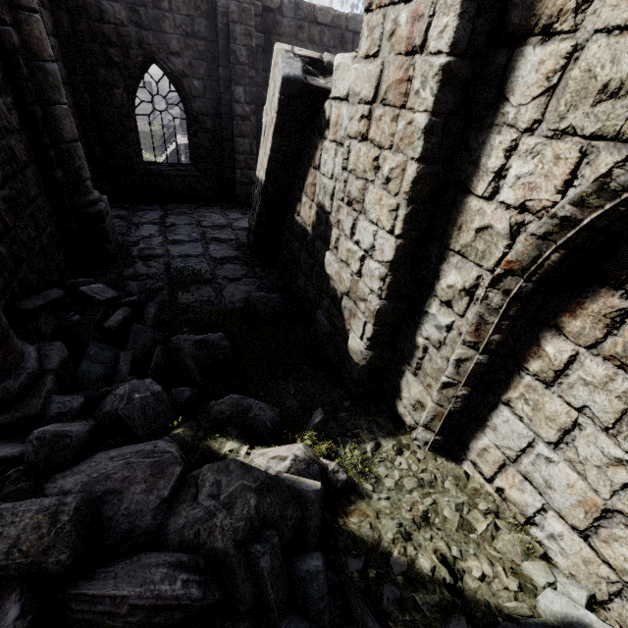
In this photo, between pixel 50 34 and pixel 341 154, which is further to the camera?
pixel 50 34

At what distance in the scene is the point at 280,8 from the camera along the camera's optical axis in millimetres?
9438

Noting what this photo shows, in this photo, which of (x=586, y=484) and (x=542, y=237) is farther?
(x=586, y=484)

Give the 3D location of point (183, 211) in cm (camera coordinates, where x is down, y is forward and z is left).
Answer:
(-342, 1047, 437)

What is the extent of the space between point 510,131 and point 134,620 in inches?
142

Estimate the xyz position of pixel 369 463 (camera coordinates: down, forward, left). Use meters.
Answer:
(1.55, 3.25, -0.57)

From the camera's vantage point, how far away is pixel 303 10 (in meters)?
9.70

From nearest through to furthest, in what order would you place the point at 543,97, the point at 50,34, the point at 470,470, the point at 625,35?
the point at 625,35, the point at 543,97, the point at 470,470, the point at 50,34

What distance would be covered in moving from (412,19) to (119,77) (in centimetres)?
1026

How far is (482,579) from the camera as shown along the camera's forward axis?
2371mm

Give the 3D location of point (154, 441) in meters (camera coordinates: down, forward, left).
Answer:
(0.96, 2.38, 1.21)

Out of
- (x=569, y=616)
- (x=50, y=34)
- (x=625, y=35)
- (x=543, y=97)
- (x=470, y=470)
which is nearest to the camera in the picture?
(x=625, y=35)

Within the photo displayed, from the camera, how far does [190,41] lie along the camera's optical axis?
915 cm

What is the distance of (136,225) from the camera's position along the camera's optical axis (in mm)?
9156

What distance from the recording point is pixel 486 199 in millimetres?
2391

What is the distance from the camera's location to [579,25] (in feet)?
5.70

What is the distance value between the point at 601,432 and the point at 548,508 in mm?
874

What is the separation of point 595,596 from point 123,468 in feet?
11.4

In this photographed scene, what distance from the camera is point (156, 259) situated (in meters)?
7.59

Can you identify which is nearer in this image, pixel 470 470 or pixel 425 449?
pixel 470 470

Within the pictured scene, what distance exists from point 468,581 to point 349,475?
3.71 feet

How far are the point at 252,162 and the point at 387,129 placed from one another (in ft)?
30.3

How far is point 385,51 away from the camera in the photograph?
2689mm
